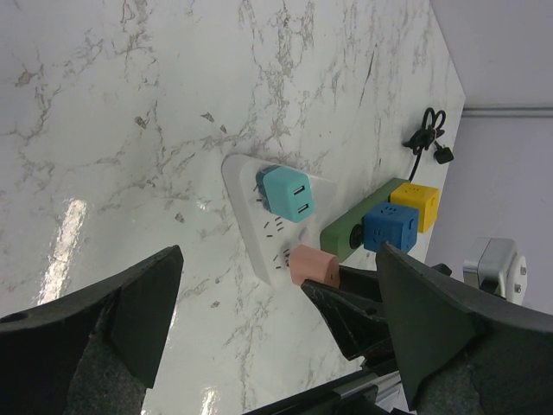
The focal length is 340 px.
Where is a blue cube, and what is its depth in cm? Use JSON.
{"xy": [390, 227], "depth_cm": 46.5}
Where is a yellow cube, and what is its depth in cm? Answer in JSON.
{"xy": [415, 206], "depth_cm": 52.2}
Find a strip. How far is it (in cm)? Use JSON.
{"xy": [244, 195], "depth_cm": 31.0}
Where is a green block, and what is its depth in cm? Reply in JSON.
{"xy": [342, 238], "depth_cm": 46.1}
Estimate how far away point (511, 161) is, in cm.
87.0
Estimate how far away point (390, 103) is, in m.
0.56
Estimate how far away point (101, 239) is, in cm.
24.6
